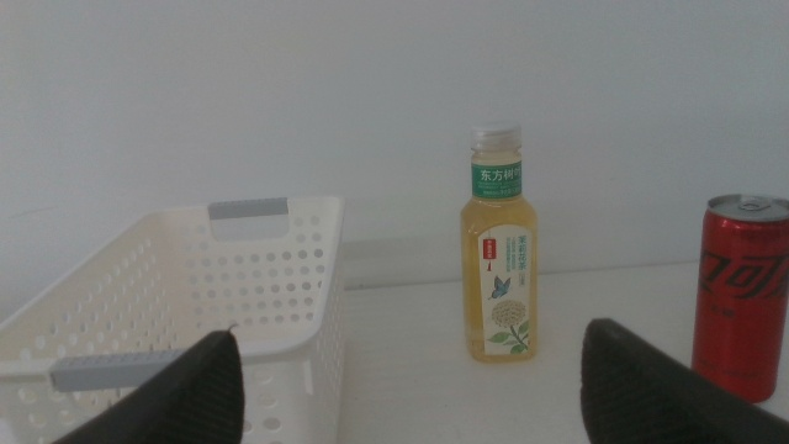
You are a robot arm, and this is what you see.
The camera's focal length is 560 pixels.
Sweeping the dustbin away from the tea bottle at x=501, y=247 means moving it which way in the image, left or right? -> left
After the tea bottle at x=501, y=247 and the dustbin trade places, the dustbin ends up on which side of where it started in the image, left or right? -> right
